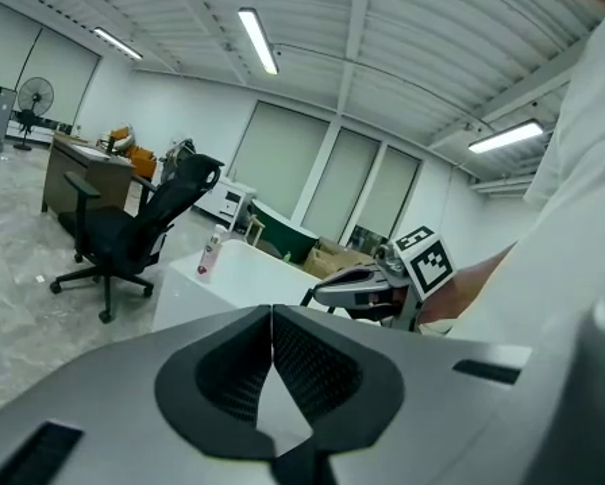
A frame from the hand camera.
estimated 3D distance, the spot at (133,146) to the spot at (415,114):
5.85 m
the spot at (415,114) range from camera:
2.61 m
the spot at (133,156) camera range:
3.39 m
camera-to-spot at (447,233) distance:
3.47 m
the spot at (239,110)–the spot at (305,116) distance:
1.31 m
